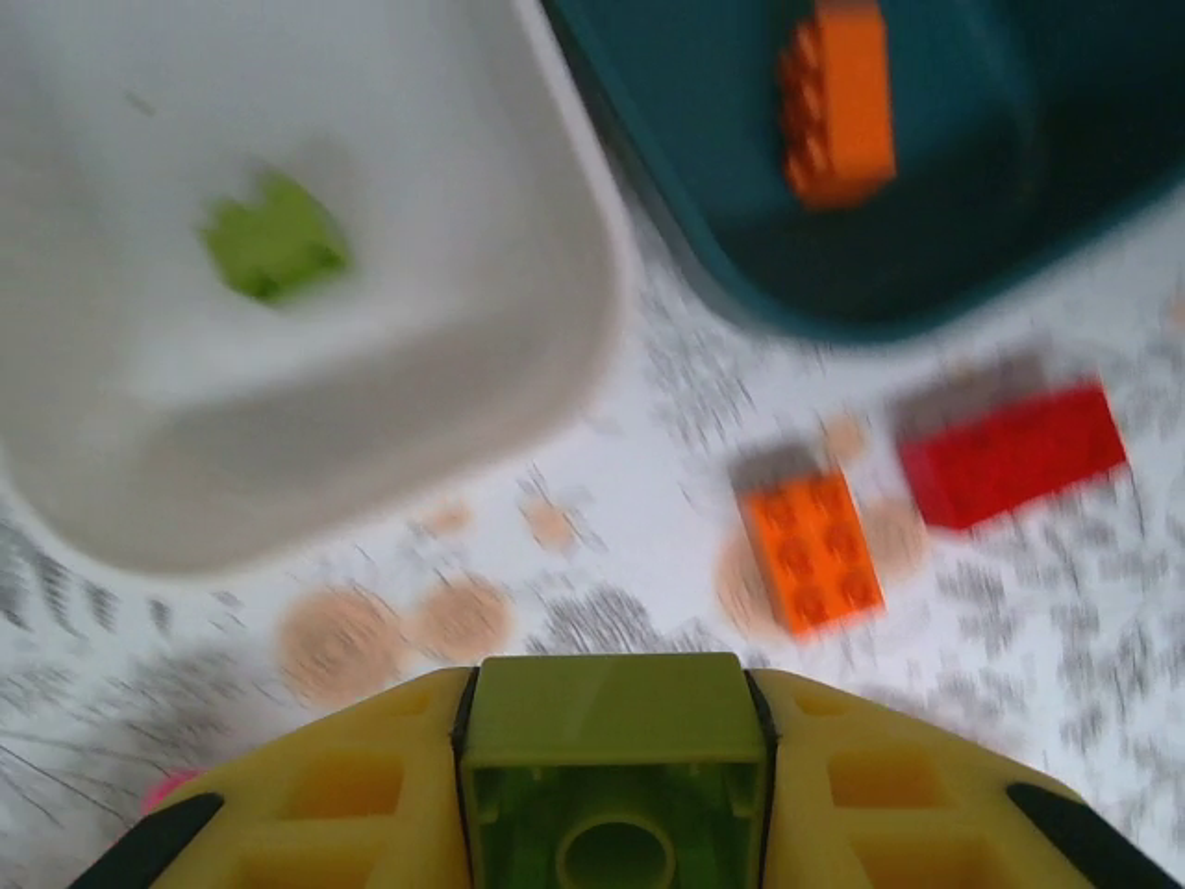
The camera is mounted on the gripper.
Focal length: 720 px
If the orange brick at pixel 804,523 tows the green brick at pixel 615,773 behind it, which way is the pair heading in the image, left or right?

right

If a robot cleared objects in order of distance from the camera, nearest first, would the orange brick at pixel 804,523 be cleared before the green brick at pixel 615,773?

no

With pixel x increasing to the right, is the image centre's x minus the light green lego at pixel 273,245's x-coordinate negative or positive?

positive

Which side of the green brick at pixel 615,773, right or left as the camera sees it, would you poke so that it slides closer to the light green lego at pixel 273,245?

right

